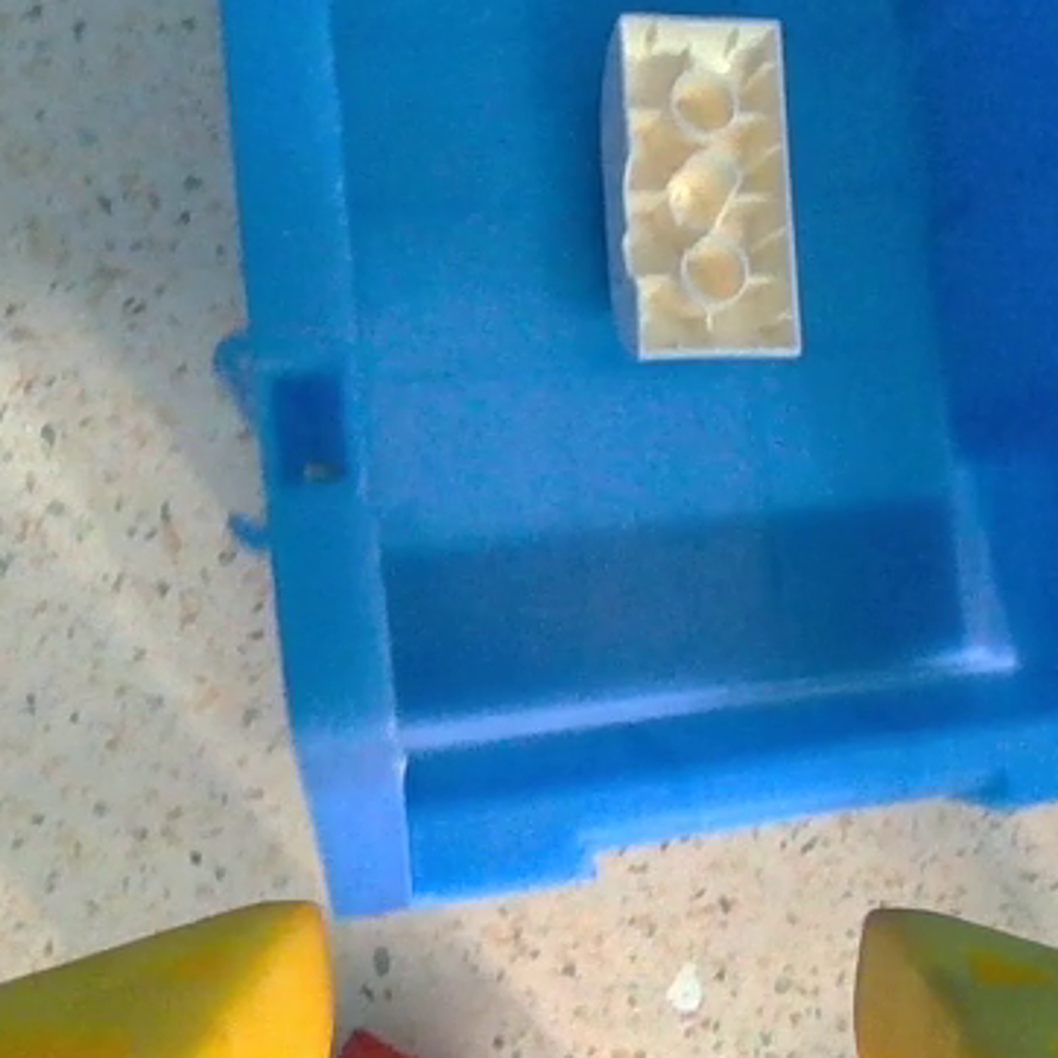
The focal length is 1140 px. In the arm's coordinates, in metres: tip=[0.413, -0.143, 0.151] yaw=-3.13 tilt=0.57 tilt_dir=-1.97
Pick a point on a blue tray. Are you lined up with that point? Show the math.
Blue tray: pixel (328, 583)
Going straight down, the gripper lands at: (462, 804)
Gap right in the picture ~ -0.021 m
Gap up in the picture ~ 0.032 m
Picture right, in the arm's axes = (cos(yaw), sin(yaw)) = (cos(-3.13), sin(-3.13)) = (-1.000, -0.012)
Picture up, in the arm's axes = (-sin(yaw), cos(yaw)) = (0.012, -1.000)
Move = gap right * picture right + gap up * picture up = -0.021 * (-1.000, -0.012) + 0.032 * (0.012, -1.000) = (0.021, -0.032) m
New position = tip + move = (0.413, -0.143) + (0.021, -0.032) = (0.434, -0.175) m
Length of the move = sqrt(0.021**2 + (-0.032)**2) = 0.038 m
Lined up (within 0.02 m)? 0.038 >= 0.02, so no
